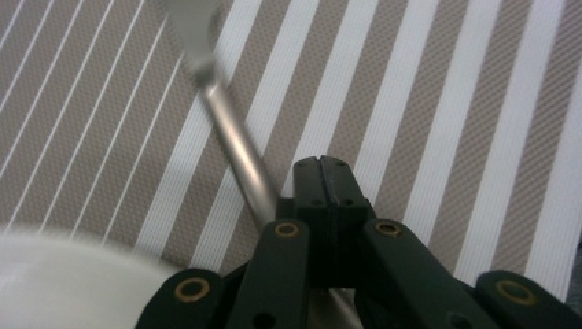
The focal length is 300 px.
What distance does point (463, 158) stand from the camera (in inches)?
4.51

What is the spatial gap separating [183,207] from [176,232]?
1.0cm

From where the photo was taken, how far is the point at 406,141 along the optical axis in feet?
0.384

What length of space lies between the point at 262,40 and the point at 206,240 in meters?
0.085

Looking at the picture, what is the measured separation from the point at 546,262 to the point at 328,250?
9.2 cm

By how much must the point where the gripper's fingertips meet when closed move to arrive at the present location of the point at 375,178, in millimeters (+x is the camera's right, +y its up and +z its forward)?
(24, 1, 5)

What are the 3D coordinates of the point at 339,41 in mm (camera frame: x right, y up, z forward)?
(20, 49, 120)

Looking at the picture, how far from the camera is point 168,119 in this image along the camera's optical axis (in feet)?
0.420

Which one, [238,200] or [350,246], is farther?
[238,200]

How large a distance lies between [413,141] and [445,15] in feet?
0.175

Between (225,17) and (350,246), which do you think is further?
(225,17)

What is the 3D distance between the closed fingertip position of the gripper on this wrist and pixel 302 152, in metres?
0.014

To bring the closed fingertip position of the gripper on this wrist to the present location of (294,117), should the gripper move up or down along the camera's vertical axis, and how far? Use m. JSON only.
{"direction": "up", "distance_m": 0.025}

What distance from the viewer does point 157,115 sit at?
5.06 inches

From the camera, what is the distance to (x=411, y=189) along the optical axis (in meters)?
0.115

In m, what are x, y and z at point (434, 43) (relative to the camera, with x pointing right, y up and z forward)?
(0.058, 0.048, 0.119)

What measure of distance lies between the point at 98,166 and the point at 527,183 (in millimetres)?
173

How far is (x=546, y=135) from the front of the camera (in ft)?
0.375

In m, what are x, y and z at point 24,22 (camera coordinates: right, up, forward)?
(-0.120, 0.064, 0.133)

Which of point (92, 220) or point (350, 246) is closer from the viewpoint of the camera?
point (350, 246)

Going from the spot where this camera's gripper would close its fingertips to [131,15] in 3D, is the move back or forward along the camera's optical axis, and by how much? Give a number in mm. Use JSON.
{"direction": "forward", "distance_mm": 21}

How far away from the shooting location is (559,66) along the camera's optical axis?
118mm

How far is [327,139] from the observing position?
11.9 centimetres

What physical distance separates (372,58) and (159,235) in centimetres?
11.3

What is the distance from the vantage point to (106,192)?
0.126 meters
